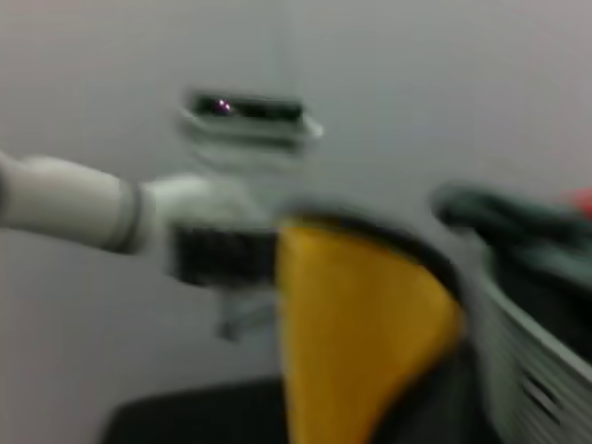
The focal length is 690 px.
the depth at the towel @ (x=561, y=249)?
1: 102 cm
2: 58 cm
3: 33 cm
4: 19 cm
2
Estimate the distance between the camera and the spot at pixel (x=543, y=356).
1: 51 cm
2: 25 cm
1
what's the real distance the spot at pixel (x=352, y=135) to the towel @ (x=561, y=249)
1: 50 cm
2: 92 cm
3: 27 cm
3
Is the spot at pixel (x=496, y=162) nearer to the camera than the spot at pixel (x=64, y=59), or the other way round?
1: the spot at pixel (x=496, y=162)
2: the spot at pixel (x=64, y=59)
2
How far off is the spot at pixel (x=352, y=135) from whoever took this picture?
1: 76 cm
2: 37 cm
1
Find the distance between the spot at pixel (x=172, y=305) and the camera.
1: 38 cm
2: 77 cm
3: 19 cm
2
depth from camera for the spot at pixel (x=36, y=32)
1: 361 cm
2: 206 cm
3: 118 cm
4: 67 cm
4
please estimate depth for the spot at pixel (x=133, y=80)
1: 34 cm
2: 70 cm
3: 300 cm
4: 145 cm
2
